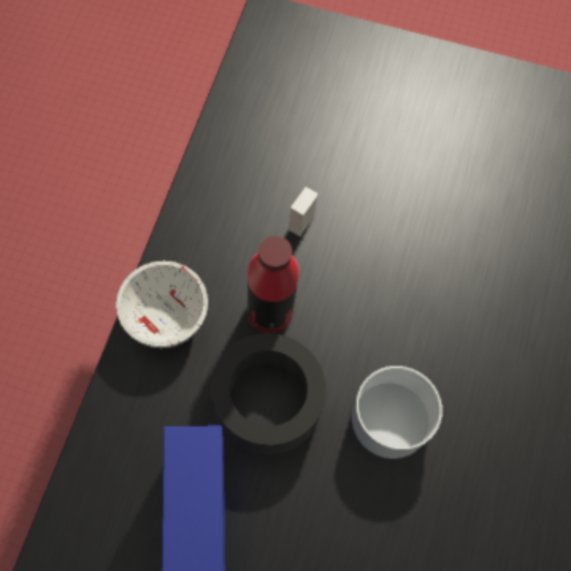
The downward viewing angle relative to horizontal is 67 degrees.
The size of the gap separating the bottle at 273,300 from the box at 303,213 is 7.1 cm.
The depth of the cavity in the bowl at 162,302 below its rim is 3.7 cm.
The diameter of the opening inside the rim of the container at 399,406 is 7.8 cm.
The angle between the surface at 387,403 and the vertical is 90 degrees.
